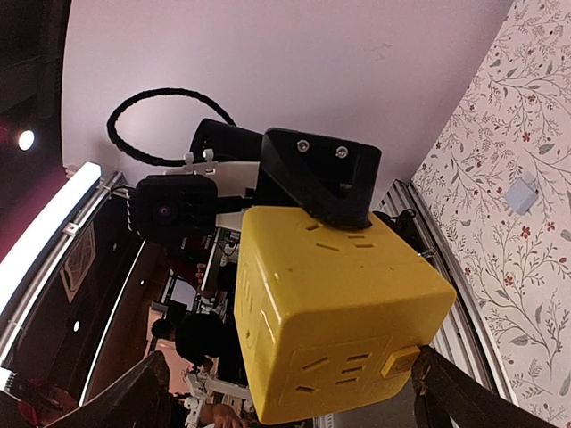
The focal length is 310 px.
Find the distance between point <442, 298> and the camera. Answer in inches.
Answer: 3.2 in
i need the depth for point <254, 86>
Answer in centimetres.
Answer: 63.6 cm
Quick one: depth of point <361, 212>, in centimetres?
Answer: 11.3 cm
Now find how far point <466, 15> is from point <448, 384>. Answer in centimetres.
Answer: 75.2 cm
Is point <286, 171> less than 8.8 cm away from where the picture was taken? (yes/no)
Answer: No
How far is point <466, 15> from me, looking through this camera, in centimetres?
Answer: 50.6 cm
